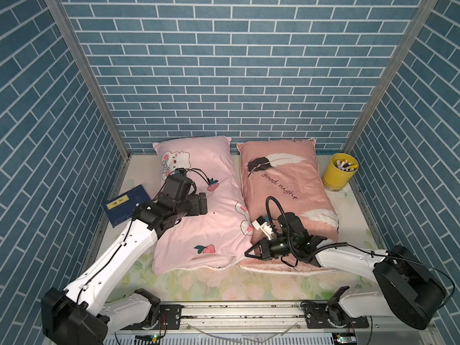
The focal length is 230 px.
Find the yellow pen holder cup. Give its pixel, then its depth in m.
(340, 169), 0.994 m
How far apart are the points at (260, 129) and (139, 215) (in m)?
0.791
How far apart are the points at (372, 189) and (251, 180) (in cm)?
55.1
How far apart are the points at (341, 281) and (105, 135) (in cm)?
117.0
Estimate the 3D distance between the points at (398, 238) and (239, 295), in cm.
65.4
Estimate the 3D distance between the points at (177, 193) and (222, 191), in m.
0.378
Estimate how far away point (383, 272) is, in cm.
44.6
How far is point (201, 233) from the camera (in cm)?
82.8
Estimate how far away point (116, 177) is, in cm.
118.8
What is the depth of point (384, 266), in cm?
45.7
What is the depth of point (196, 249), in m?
0.836
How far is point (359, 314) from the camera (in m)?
0.623
